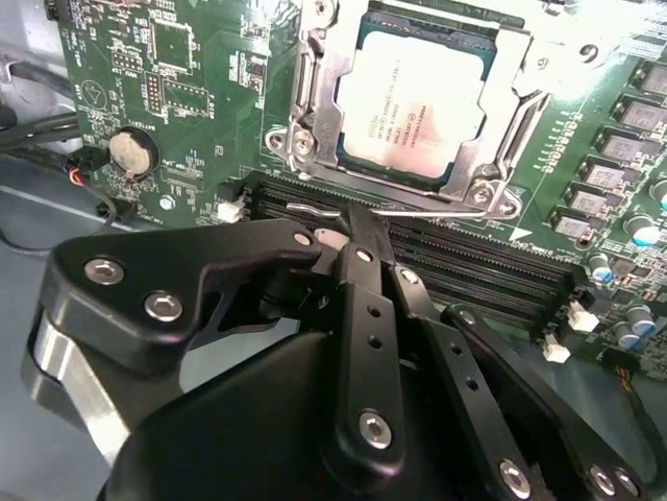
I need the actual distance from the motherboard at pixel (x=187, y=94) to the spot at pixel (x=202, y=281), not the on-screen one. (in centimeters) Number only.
11.4
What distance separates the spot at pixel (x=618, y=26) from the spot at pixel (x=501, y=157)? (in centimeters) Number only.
4.7
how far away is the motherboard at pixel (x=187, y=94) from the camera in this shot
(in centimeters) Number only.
16.8
